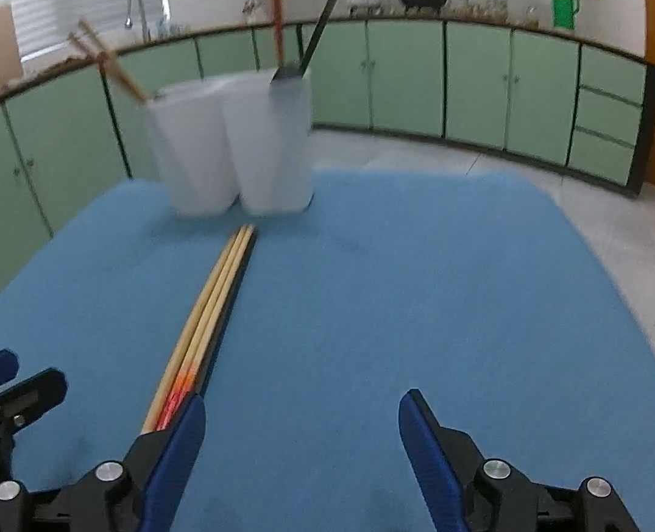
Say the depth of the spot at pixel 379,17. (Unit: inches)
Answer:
71.0 in
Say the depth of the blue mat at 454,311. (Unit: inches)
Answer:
8.8 in
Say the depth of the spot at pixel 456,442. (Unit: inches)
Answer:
3.3 in
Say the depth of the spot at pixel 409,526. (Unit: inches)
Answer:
4.8 in
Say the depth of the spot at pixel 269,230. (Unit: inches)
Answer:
12.4 in
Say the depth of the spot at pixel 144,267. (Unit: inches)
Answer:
11.3 in
